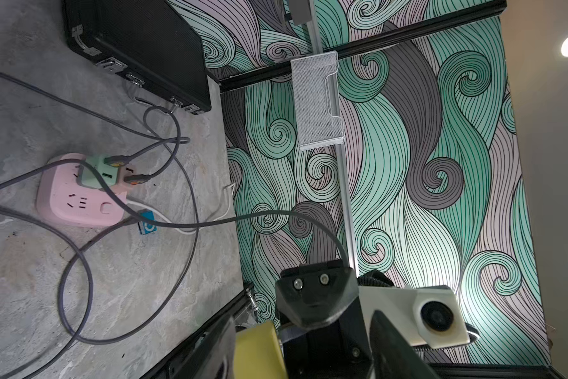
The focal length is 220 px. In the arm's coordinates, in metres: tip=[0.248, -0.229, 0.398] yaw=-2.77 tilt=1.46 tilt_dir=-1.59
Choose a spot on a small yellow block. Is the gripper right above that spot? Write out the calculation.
Small yellow block: at (260, 356)
Where the gripper would land: left of the image
Error right in the image ≈ 0.057 m
Error up in the image ≈ -0.007 m
Image right, in the arm's axes = (cos(yaw), sin(yaw)) = (cos(-2.77), sin(-2.77)) = (-0.932, -0.363)
Image up, in the arm's axes = (-sin(yaw), cos(yaw)) = (0.363, -0.932)
Move = error right × image right + error up × image up = 0.057 × (-0.932, -0.363) + (-0.007) × (0.363, -0.932) = (-0.056, -0.014) m
Target = tip + move = (0.248, -0.229) + (-0.056, -0.014) = (0.192, -0.243) m
Distance to move = √((-0.056)² + (-0.014)²) = 0.058 m
Lined up (within 0.02 m)? 0.058 ≥ 0.02, so no
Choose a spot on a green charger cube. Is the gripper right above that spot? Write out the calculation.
Green charger cube: at (93, 182)
Where the gripper would land: left of the image
Error right in the image ≈ 0.032 m
Error up in the image ≈ 0.194 m
Image right, in the arm's axes = (cos(yaw), sin(yaw)) = (cos(-2.77), sin(-2.77)) = (-0.932, -0.363)
Image up, in the arm's axes = (-sin(yaw), cos(yaw)) = (0.363, -0.932)
Move = error right × image right + error up × image up = 0.032 × (-0.932, -0.363) + 0.194 × (0.363, -0.932) = (0.041, -0.192) m
Target = tip + move = (0.248, -0.229) + (0.041, -0.192) = (0.289, -0.421) m
Distance to move = √(0.041² + (-0.192)²) = 0.196 m
Lined up (within 0.02 m)? 0.196 ≥ 0.02, so no
